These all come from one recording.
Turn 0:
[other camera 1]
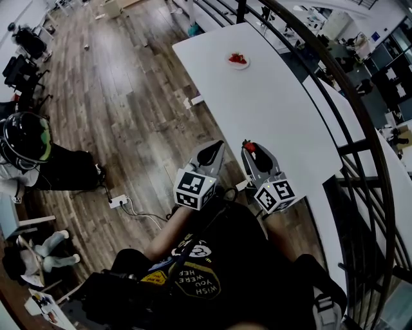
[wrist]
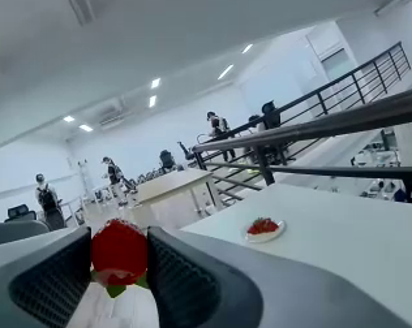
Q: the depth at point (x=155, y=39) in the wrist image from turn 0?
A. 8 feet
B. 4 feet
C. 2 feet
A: A. 8 feet
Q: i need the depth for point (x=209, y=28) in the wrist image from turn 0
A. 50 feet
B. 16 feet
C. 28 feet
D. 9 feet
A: D. 9 feet
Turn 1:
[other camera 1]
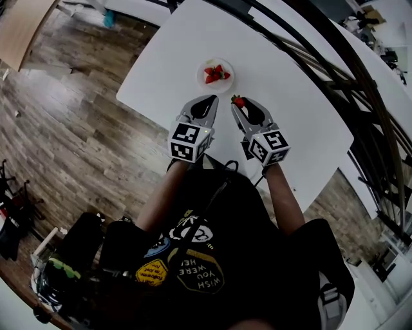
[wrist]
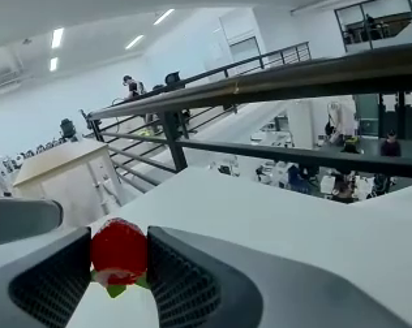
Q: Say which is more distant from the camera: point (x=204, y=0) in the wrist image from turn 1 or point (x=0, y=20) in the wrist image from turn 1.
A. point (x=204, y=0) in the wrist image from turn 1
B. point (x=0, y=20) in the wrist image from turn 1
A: A. point (x=204, y=0) in the wrist image from turn 1
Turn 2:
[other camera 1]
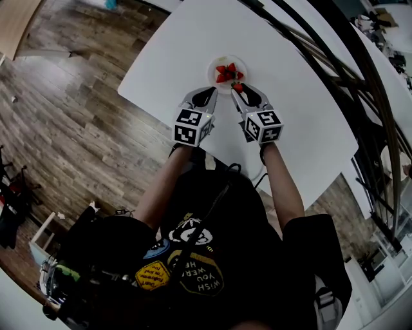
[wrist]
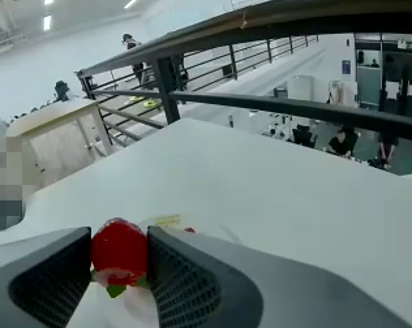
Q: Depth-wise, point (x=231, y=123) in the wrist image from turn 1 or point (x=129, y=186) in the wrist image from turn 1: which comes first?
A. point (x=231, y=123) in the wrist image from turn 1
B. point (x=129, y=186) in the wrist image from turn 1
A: B. point (x=129, y=186) in the wrist image from turn 1
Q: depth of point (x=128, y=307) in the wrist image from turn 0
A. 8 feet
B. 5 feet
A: B. 5 feet
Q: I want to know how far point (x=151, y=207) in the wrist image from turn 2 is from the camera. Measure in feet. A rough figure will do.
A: 1 foot
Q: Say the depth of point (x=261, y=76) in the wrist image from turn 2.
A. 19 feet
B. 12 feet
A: B. 12 feet
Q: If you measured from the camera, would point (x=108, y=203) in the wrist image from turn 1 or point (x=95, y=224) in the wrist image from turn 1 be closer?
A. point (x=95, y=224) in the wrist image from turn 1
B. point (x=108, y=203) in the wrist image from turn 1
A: A. point (x=95, y=224) in the wrist image from turn 1
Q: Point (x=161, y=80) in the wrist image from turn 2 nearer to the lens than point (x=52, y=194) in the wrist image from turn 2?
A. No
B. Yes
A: A. No
